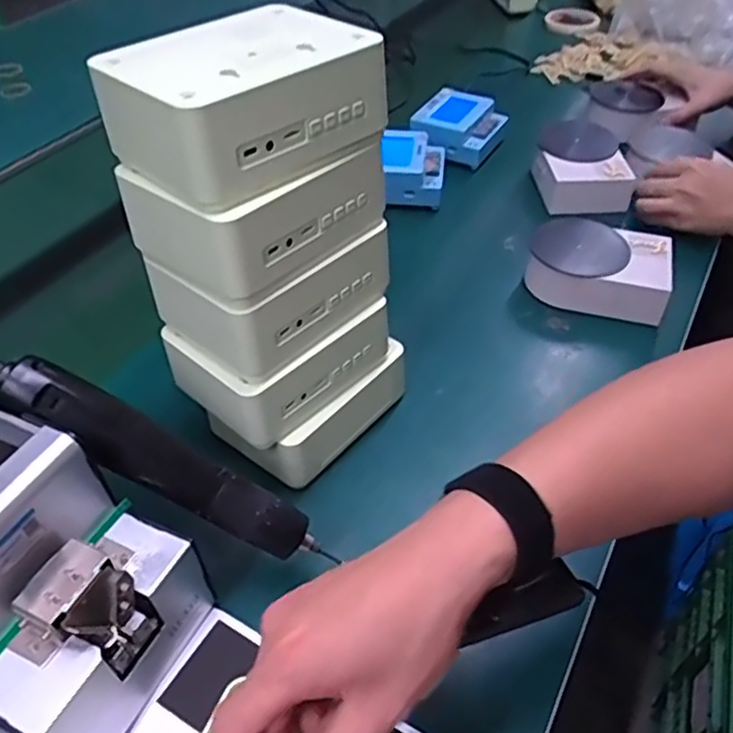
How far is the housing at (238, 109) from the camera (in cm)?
37.6
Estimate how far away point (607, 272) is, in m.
0.634
